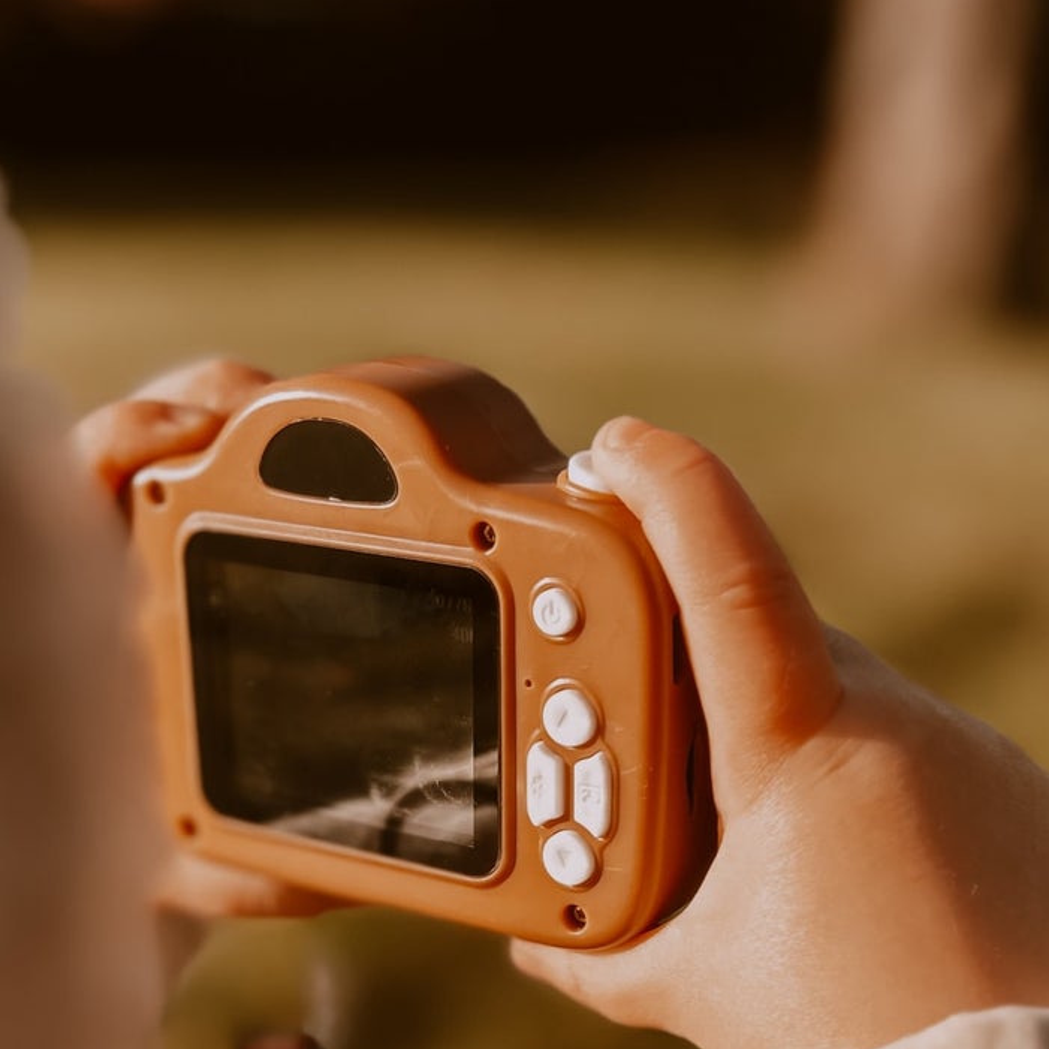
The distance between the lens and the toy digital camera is 435 millimeters.
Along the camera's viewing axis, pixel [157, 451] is 451 millimeters out.
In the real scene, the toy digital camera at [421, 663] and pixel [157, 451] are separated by 47 millimeters, point to point.
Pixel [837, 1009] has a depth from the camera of 372 millimeters.
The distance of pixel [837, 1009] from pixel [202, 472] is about 123 millimeters.
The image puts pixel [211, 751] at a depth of 457 millimeters.
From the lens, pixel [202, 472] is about 447 millimeters away.
